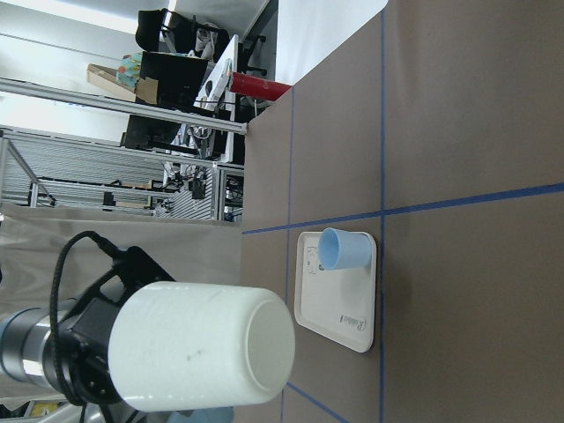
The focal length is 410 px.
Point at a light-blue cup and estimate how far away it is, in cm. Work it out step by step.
Position in the image: (344, 248)
Edges: (318, 249), (371, 249)
Span in the image = 371 − 318 = 53 px
Physical span ≈ 9.7 cm
Distance from the camera = focal length × physical span / span in the image = 410 × 9.7 / 53 = 75.0 cm
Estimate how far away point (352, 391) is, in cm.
77.4
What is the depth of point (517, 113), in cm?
50.7
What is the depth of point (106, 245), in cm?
38.1
